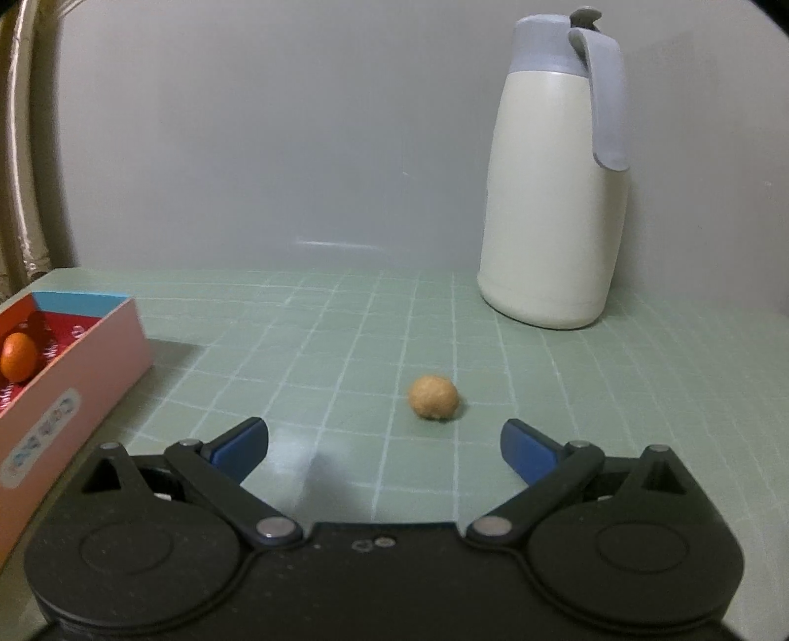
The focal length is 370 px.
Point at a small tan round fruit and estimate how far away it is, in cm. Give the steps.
Position in the image: (434, 398)
Endpoints: (407, 397), (462, 397)
Apparent span = 462 − 407 = 55 px
True span ≈ 3.1 cm
Depth = focal length × true span ÷ apparent span = 370 × 3.1 ÷ 55 = 20.9 cm
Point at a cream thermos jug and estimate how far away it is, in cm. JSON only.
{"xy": [552, 197], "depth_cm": 24.4}
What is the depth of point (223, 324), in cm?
30.3
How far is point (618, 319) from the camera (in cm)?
31.6
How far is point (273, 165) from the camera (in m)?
0.400
